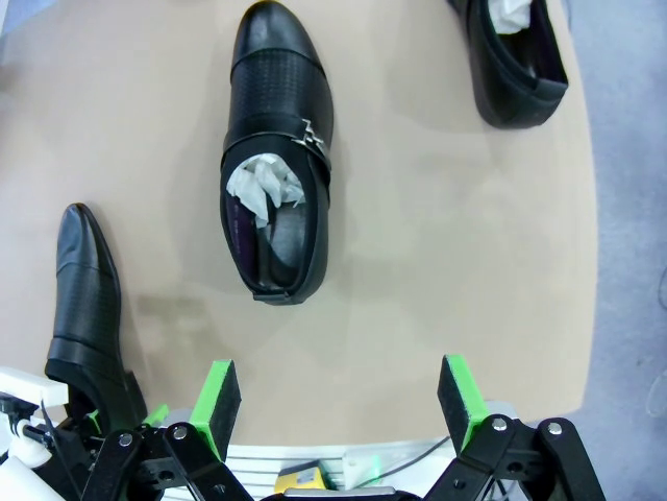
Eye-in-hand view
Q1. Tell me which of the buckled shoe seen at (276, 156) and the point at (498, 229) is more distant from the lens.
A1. The point at (498, 229)

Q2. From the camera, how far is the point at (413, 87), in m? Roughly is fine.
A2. ~0.32 m

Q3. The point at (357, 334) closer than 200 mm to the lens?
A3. No

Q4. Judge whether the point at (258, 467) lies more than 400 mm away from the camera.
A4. Yes

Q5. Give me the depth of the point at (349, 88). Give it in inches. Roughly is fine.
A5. ~13 in

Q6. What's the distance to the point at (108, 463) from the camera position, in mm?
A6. ~71 mm

